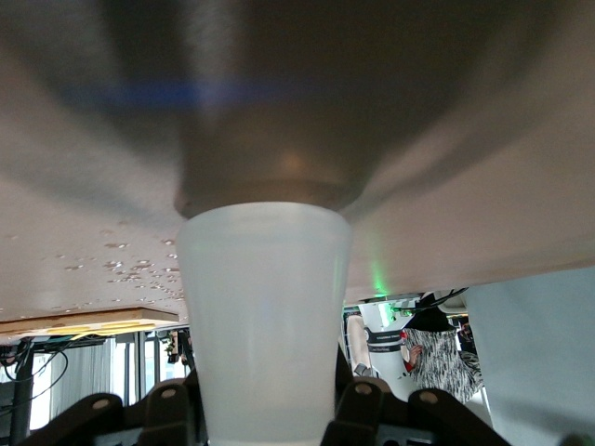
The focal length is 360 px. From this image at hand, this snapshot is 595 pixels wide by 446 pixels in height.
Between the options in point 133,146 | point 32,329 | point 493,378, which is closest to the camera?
point 133,146

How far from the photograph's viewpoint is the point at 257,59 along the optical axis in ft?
0.211

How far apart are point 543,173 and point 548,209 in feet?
0.255

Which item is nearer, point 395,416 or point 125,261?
point 395,416

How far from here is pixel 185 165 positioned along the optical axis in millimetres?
101

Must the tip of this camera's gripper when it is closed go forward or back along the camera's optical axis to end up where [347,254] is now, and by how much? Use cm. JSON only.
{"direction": "back", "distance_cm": 3.1}

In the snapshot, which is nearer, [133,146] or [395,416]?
[133,146]

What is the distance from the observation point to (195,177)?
10.9 cm

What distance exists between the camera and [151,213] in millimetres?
135

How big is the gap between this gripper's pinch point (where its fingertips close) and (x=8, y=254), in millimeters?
134

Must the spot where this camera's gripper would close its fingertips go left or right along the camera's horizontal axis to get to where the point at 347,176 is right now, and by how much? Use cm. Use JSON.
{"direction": "right", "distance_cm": 2.7}

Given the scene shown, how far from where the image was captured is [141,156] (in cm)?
9.3

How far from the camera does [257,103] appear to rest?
0.077 meters

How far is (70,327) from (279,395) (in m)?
0.548

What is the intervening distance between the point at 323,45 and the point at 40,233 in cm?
14.0

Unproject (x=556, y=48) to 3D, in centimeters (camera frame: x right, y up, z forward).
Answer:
(5.0, 3.4, 6.9)

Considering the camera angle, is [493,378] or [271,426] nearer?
[271,426]

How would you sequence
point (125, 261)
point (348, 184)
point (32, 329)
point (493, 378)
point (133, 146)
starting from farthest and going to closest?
point (493, 378) > point (32, 329) > point (125, 261) > point (348, 184) > point (133, 146)

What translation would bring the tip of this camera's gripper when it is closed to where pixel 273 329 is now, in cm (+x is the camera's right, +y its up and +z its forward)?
(0.3, 2.8, -5.4)

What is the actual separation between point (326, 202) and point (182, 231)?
5.7 cm

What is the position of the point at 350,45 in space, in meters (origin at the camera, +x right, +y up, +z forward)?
(0.009, 0.032, 0.063)

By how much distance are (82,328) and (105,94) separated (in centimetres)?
63.7

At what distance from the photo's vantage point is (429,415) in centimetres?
10.0

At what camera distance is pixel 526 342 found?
1.662 metres

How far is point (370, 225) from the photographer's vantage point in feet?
0.629

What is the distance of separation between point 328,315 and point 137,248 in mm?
116

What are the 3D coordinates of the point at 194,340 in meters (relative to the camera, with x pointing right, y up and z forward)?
(-0.036, -0.040, 0.124)
